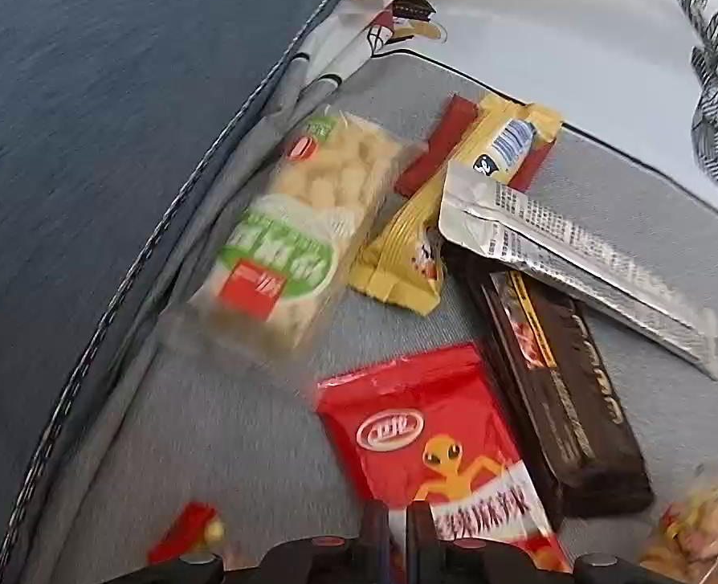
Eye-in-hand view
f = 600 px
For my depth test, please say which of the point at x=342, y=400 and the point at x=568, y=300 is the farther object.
It would be the point at x=568, y=300.
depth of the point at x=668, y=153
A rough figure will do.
I'd estimate 33 cm.
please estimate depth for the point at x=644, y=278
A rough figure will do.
Its depth is about 24 cm.
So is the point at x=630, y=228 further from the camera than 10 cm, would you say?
Yes
